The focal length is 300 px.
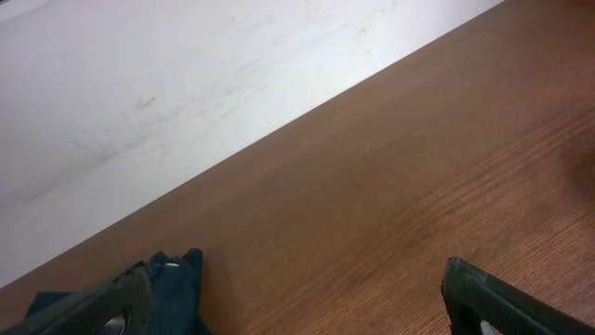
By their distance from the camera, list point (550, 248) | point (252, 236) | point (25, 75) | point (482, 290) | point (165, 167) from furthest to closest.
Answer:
point (165, 167)
point (25, 75)
point (252, 236)
point (550, 248)
point (482, 290)

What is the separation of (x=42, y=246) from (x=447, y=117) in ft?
2.48

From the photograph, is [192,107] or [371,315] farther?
[192,107]

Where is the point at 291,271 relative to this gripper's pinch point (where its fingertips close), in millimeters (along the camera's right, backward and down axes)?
(-7, -233, 78)

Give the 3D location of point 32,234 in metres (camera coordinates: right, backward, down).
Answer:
(-0.498, -0.557, 0.123)

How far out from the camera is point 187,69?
1.782ft

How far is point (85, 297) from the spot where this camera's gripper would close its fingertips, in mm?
55

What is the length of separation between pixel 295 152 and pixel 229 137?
0.16 m

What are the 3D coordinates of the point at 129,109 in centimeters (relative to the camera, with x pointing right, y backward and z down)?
(-30.2, -53.6, -10.5)

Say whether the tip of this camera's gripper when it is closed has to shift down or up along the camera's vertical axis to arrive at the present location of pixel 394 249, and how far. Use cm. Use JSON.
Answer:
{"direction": "down", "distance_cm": 4.7}

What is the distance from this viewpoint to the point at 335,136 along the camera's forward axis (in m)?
0.53

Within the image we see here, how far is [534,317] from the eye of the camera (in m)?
0.06

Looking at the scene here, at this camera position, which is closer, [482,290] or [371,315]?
[482,290]

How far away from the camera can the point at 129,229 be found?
55.3cm

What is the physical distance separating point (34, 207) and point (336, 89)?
0.62 metres

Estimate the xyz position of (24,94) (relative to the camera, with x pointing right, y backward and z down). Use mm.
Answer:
(-436, -476, -117)

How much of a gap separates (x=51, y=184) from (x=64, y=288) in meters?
0.19

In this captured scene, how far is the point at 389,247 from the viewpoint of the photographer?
30.2 cm

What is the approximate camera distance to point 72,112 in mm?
507

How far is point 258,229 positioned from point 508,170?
30.1cm

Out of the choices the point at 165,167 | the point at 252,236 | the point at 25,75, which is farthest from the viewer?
the point at 165,167

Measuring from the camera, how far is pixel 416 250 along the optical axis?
11.35 inches

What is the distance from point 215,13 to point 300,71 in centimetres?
19.1

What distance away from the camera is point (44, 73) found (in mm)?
475

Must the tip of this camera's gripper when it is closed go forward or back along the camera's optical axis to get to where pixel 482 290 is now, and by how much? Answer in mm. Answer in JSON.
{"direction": "back", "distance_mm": 20}

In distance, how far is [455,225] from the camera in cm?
29.3

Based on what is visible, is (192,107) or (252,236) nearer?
(252,236)
